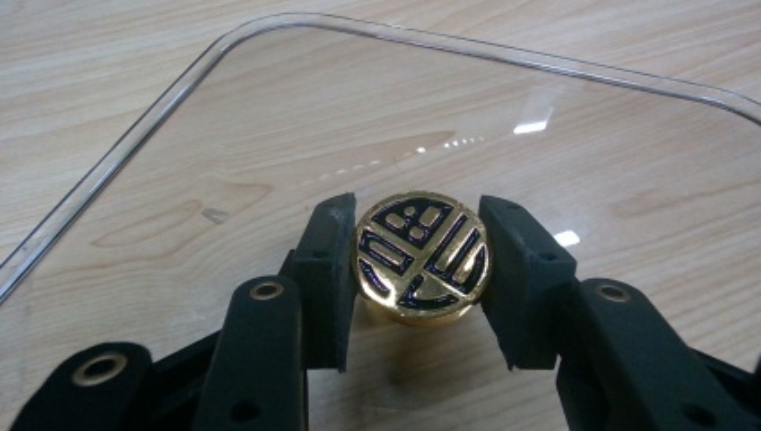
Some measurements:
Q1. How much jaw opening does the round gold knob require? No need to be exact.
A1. A grasp on the round gold knob requires a jaw opening of about 3 cm.

